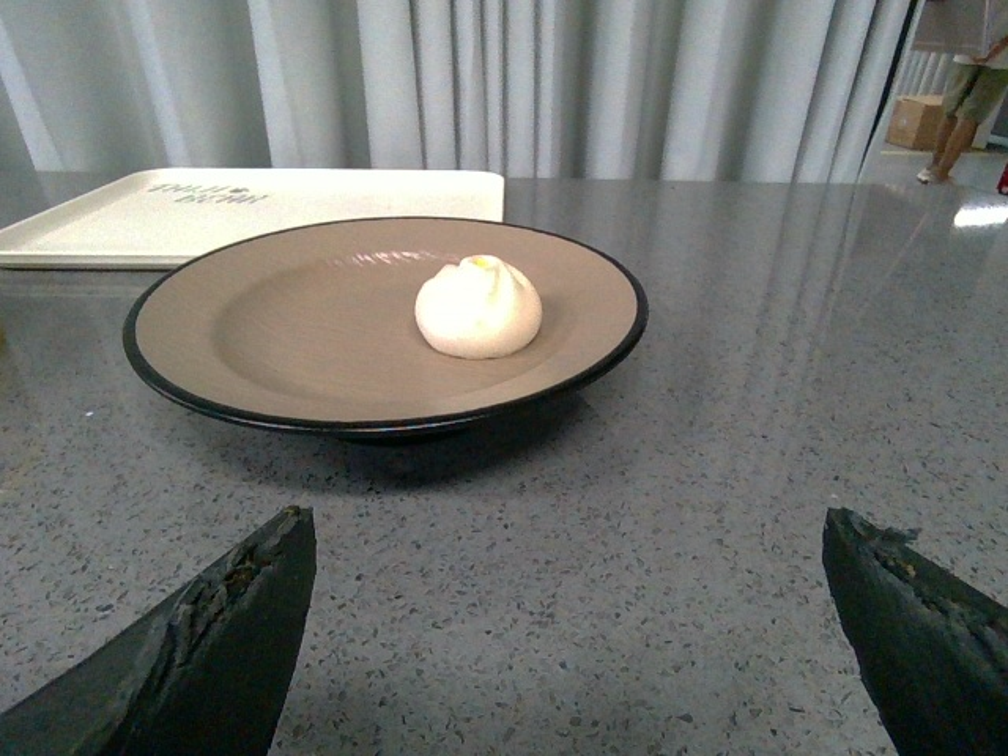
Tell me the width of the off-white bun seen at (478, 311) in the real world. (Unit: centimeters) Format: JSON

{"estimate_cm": 5.6}

